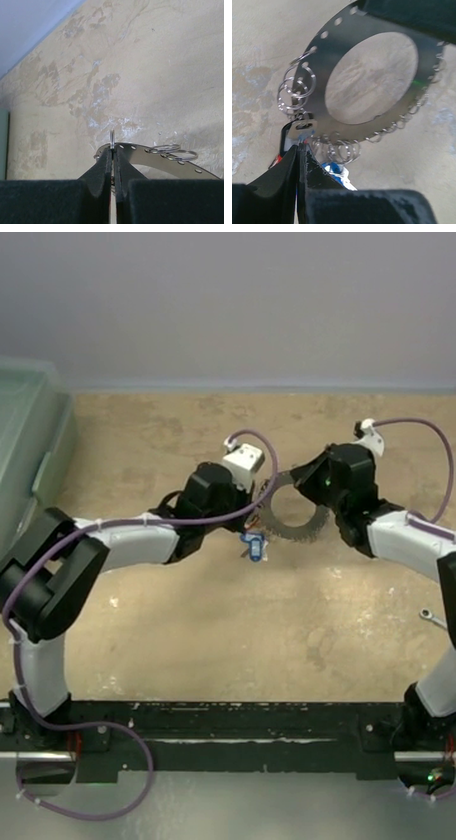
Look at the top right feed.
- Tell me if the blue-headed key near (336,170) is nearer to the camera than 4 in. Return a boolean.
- false
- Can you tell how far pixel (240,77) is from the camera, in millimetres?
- around 197 mm
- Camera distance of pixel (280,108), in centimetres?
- around 19.9 cm
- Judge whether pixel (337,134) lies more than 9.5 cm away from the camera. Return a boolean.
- true
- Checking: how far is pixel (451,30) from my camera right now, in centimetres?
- around 10.0 cm
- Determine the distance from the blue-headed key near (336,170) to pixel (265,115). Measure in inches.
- around 3.5 in
